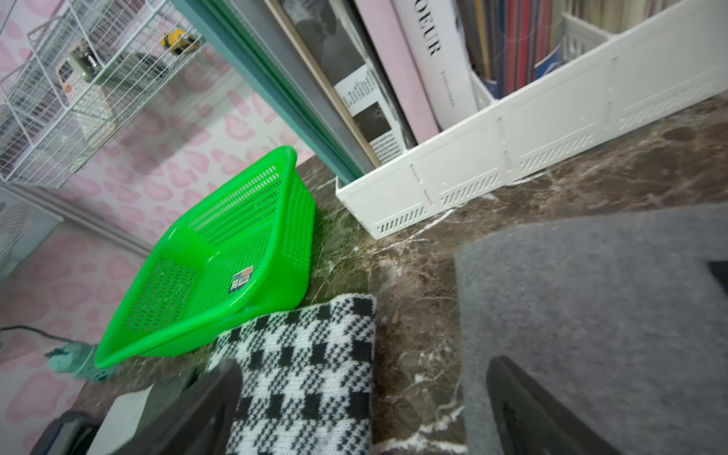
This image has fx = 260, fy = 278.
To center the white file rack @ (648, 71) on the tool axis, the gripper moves 21.6 centimetres to the right and 10.1 centimetres up.
